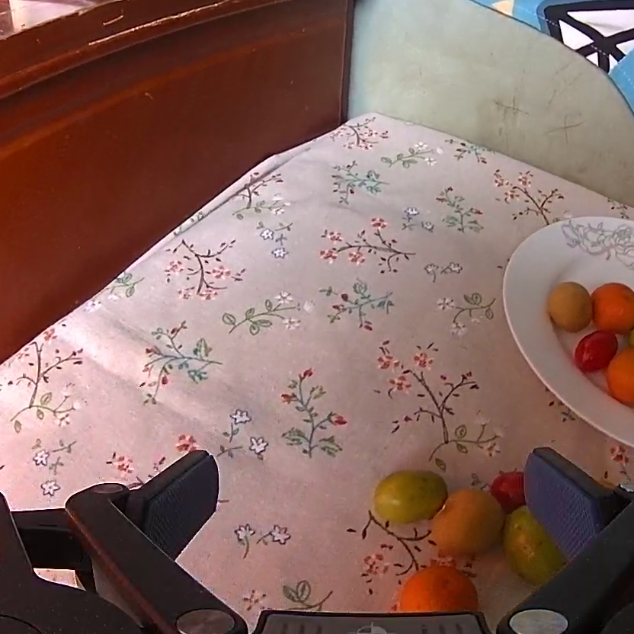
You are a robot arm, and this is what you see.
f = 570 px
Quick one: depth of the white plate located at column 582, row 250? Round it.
37cm
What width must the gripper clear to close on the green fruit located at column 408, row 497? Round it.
3cm
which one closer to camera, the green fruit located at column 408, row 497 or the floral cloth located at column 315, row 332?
the green fruit
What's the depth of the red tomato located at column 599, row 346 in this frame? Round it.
29cm
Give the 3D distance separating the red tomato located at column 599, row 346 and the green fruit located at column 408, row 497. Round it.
14cm
